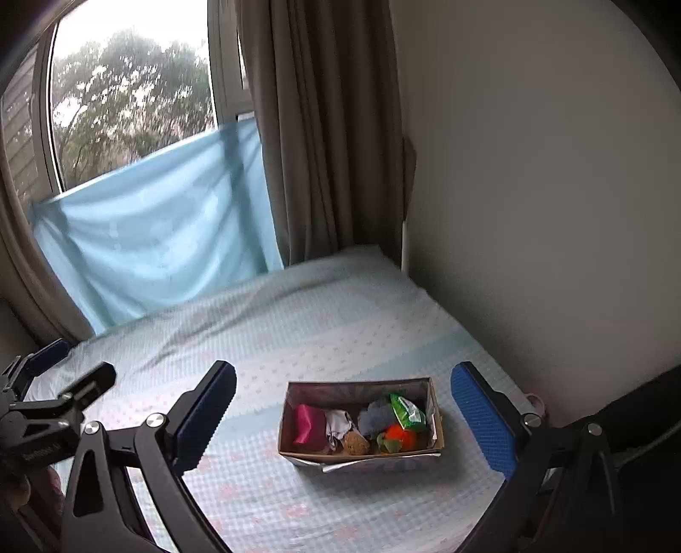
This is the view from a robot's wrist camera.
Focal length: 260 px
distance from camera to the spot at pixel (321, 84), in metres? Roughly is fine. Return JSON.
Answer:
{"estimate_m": 0.70}
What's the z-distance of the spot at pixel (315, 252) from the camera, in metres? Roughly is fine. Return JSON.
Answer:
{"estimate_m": 1.08}
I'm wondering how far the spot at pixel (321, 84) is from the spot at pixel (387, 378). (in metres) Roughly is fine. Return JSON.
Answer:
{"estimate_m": 0.97}
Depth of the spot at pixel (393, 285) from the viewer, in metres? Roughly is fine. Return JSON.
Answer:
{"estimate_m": 0.91}
